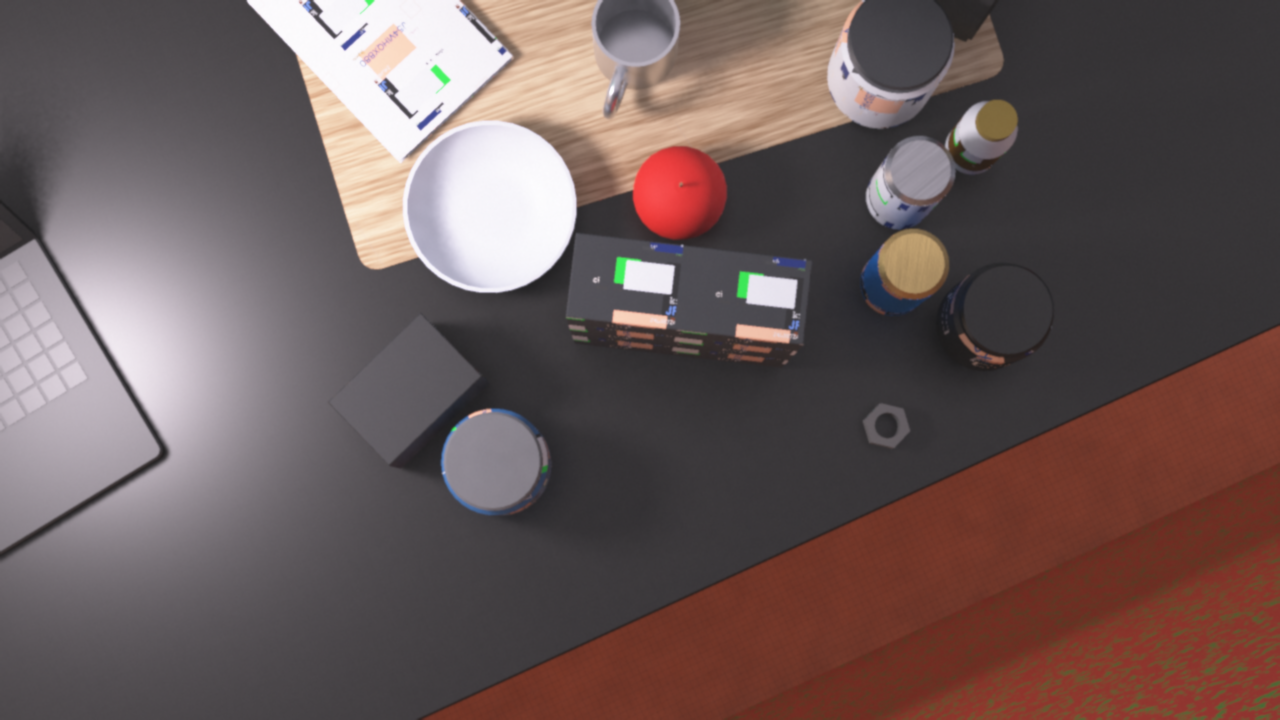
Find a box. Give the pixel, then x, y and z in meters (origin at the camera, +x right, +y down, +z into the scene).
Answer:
[687, 300], at (0.033, -0.042, 1.480)

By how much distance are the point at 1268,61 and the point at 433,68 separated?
68.0 centimetres

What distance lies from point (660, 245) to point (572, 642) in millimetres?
370

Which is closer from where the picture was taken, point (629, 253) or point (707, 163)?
point (629, 253)

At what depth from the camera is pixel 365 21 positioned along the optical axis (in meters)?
1.705

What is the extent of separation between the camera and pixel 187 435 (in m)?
1.692

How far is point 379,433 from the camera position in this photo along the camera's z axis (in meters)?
1.609

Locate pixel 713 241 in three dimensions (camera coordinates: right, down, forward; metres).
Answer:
(0.060, -0.096, 1.706)

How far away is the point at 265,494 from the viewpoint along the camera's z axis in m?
1.689

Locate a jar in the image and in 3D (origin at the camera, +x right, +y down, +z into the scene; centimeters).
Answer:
(496, 462), at (-10.8, 7.7, 159.1)

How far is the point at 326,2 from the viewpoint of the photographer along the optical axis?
1706mm

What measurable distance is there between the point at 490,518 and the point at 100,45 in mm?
500

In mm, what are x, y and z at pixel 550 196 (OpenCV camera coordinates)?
(-72, -132, 1694)

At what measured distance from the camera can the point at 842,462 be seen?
1.692 meters

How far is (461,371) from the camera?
161.3cm

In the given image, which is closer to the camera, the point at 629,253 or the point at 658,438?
the point at 629,253

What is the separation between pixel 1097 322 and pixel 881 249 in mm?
234

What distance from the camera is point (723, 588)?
99.98 inches

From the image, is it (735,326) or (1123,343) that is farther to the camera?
(1123,343)
